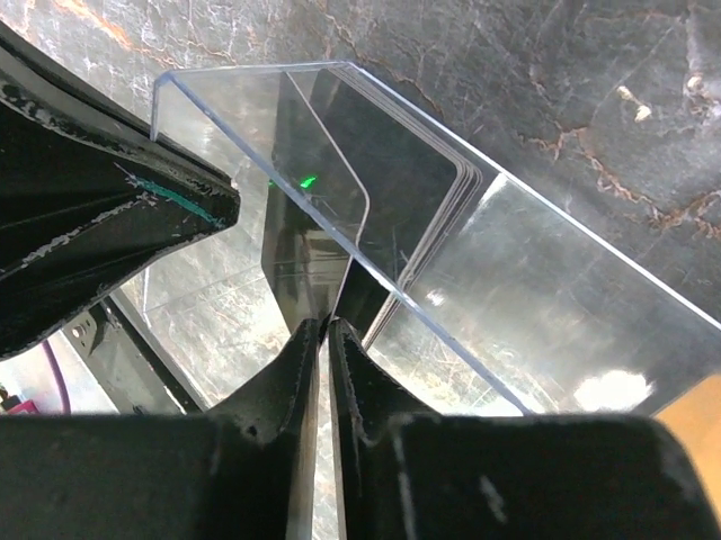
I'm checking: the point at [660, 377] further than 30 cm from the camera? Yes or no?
no

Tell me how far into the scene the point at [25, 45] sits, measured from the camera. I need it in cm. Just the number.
9.5

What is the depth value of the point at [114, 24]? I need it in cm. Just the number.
21.1

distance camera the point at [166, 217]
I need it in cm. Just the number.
12.9

